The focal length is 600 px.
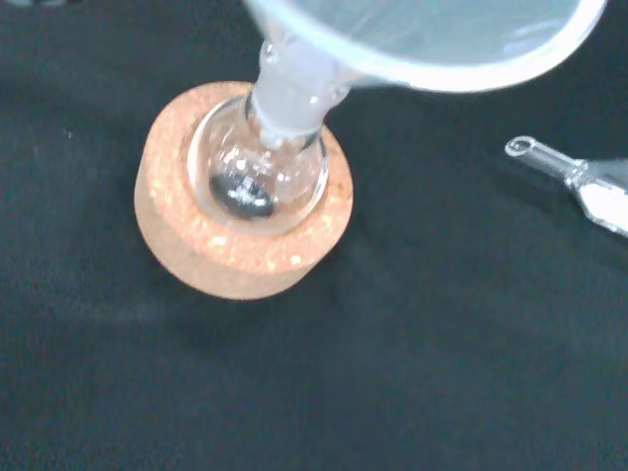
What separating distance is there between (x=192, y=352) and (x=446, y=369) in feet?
0.352

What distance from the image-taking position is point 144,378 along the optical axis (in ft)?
0.676

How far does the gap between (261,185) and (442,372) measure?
11.3 cm

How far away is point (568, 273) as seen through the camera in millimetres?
304

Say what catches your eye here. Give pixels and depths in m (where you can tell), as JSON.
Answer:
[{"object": "cork ring", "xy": [195, 266]}, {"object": "small round-bottom flask", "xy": [260, 176], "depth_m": 0.205}, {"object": "funnel", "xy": [423, 39]}]

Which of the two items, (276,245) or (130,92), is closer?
(276,245)

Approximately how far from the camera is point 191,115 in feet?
0.718

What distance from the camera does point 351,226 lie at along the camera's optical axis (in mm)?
264

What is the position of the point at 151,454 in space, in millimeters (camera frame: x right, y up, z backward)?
(-53, -71, -197)

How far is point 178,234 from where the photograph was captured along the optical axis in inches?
7.86

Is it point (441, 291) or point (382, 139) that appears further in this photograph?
point (382, 139)

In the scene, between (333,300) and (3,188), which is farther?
(333,300)

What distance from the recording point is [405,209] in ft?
0.918

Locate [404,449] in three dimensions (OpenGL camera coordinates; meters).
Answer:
(0.035, -0.082, -0.232)

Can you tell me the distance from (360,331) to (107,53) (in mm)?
155

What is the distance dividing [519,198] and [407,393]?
5.05 inches

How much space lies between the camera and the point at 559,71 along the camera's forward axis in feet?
1.217

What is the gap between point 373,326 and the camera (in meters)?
0.248
